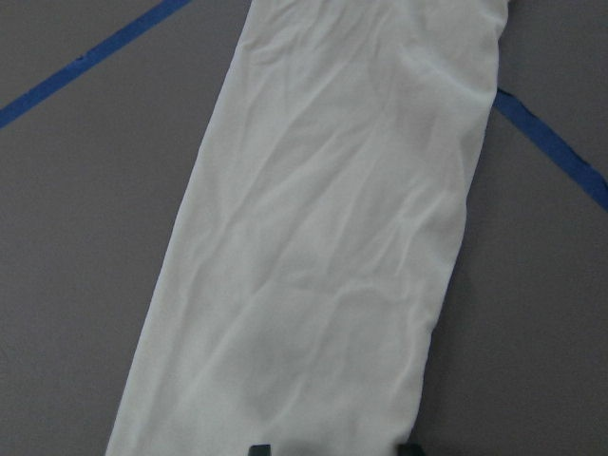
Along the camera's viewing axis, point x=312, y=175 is 18.3 cm out.
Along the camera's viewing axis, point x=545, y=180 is 17.7 cm out.
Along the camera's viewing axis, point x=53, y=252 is 18.8 cm out.
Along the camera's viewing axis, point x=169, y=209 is 18.9 cm out.
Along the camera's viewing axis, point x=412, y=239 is 16.9 cm out.
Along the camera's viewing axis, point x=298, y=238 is 17.5 cm out.
